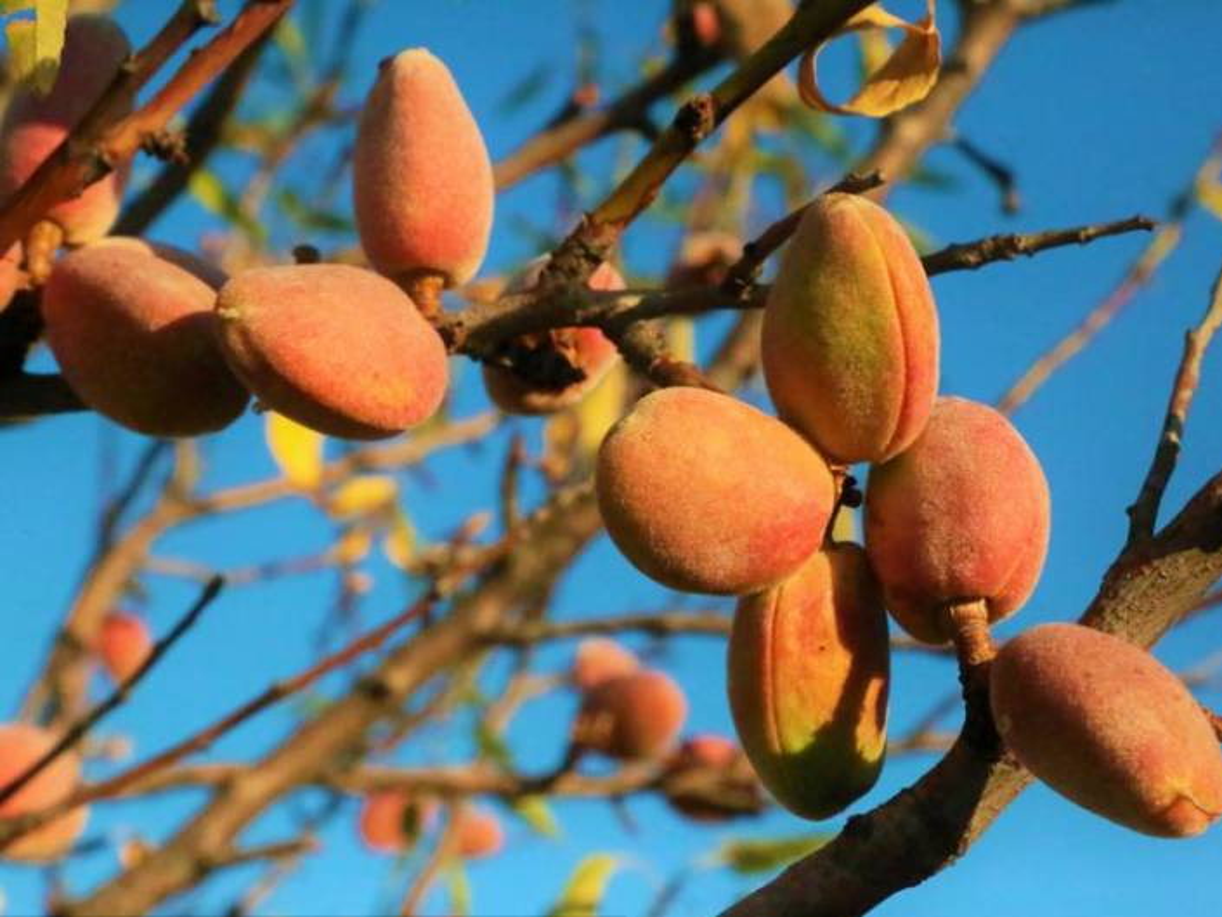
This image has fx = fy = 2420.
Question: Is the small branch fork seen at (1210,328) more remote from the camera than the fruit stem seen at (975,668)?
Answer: yes

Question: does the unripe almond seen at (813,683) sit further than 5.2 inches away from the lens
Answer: yes

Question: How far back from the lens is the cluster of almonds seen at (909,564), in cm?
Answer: 32.4 centimeters

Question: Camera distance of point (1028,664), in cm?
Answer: 29.9 centimeters

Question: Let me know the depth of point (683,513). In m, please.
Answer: 0.312 meters

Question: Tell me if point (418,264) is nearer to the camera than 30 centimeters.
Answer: no

